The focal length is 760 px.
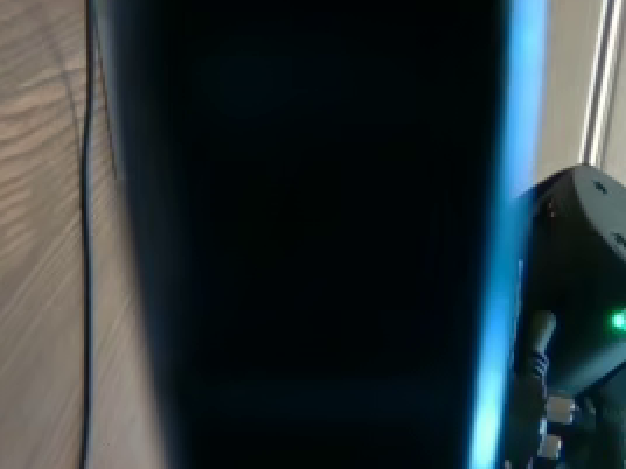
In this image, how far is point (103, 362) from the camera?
18.11 inches

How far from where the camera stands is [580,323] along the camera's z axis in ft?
0.725

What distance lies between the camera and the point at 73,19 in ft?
1.372

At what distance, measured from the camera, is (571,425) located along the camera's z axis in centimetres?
25.4

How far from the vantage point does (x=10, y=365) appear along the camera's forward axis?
337mm

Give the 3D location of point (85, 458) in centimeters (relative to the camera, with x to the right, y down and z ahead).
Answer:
(-12.9, 12.7, 42.7)

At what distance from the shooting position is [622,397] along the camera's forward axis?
249 mm

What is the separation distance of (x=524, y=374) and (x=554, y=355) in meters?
0.011

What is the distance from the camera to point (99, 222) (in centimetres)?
45.7

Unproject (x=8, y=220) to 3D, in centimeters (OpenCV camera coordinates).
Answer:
(-13.3, -0.6, 33.9)

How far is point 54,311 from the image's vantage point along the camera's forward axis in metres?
0.388

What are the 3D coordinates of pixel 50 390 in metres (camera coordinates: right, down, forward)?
(-0.131, 0.079, 0.380)

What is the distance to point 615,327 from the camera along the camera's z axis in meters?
0.222
